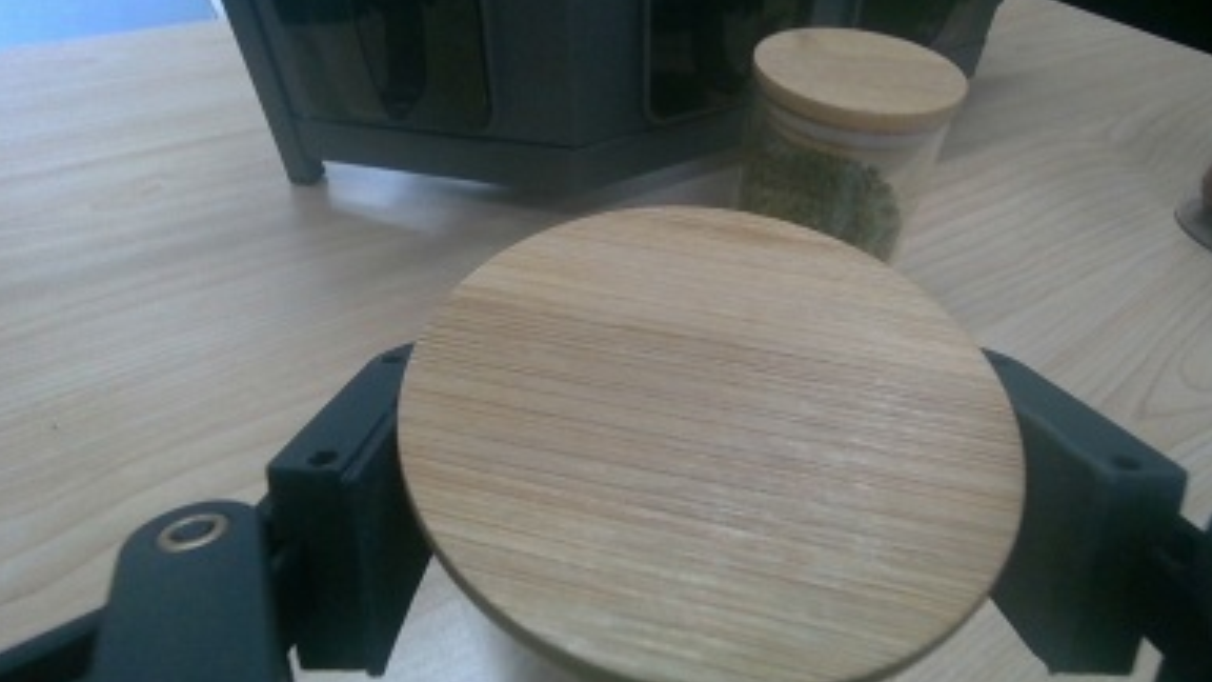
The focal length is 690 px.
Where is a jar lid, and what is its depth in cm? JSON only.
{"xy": [863, 80], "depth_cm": 21.1}
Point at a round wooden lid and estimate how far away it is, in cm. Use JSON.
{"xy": [714, 453], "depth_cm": 6.0}
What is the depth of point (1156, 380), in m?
0.24
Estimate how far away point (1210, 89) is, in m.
0.43
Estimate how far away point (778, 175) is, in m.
0.23
